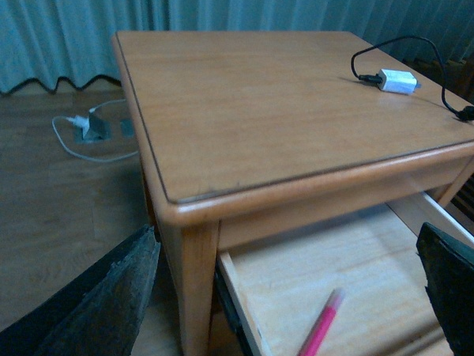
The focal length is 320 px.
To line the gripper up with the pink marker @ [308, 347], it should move six centimetres right and twenty-nine centimetres down.
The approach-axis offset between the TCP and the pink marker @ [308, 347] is fourteen centimetres.
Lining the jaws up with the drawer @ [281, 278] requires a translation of three centimetres right and twenty-eight centimetres down.
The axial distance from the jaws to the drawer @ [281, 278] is twenty-four centimetres.
